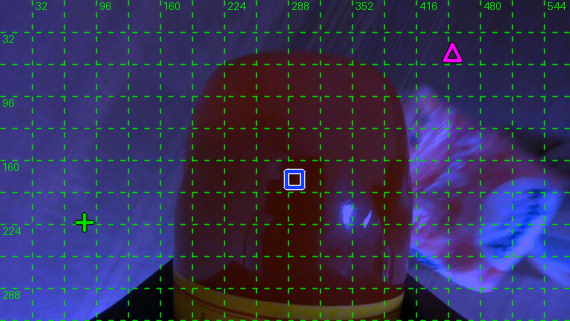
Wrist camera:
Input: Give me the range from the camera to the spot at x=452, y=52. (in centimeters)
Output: I'd estimate 13.8 cm.
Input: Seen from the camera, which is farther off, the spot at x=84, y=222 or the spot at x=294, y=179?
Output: The spot at x=84, y=222 is deeper.
